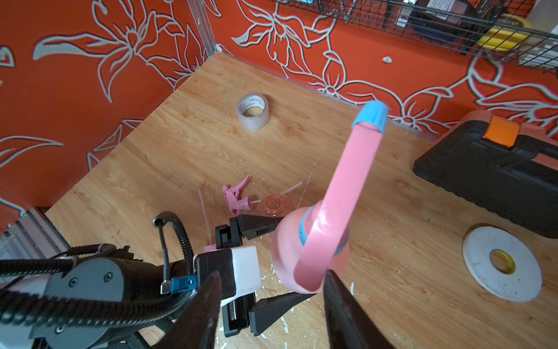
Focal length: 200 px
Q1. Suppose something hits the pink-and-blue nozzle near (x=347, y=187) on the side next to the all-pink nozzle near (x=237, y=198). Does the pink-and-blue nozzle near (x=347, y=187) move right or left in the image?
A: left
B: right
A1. B: right

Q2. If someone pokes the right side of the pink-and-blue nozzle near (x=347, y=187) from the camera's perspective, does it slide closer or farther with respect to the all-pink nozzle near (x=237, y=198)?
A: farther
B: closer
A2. B: closer

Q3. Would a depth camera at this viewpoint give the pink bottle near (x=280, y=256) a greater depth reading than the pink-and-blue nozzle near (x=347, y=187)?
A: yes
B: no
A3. A: yes

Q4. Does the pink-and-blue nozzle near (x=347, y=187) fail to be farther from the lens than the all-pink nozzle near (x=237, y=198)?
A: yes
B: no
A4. A: yes

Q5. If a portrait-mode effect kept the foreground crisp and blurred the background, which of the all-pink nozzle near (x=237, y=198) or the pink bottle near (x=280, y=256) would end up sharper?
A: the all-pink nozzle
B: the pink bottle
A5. B: the pink bottle

